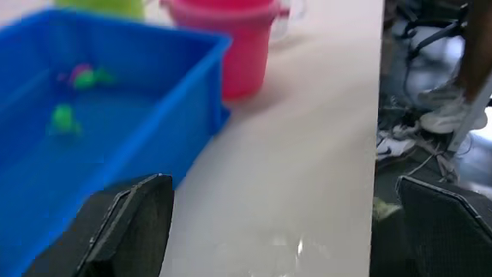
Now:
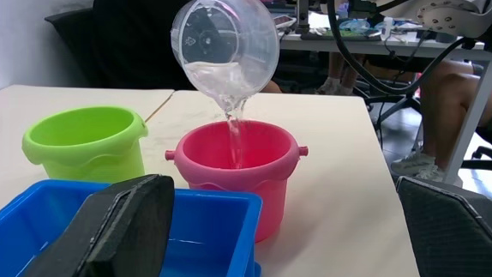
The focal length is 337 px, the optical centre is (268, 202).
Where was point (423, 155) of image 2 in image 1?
[454, 87]
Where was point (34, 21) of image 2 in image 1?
out of view
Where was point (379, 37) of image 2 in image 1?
out of view
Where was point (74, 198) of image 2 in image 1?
[78, 27]
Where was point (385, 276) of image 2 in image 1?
[339, 136]
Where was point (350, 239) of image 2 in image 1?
[319, 106]
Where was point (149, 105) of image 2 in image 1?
out of view
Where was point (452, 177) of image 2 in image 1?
[476, 113]
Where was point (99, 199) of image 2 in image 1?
on the gripper
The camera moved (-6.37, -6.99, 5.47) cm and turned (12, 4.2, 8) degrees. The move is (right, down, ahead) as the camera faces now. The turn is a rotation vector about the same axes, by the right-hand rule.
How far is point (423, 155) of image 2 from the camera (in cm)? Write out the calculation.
Same point in image 1: (454, 87)
Lens distortion: small
With the camera's turn undone = (454, 87) rotated by (-12, -4.2, -8) degrees = (403, 143)
Shift in x = 403 − 423 = -20 px
Pixels from centre = 403 − 268 = 135 px
Depth = (focal length × move right − pixels from centre × move ahead) ÷ shift = (337 × (-6.37) − 135 × 5.47) ÷ (-20) = (-2146.69 − 738.45) ÷ (-20) = -2885.14 ÷ (-20) = 144.3 cm
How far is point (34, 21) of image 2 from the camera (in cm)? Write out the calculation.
Same point in image 1: out of view, so can't triangulate
Estimated depth ≈ 80.5 cm
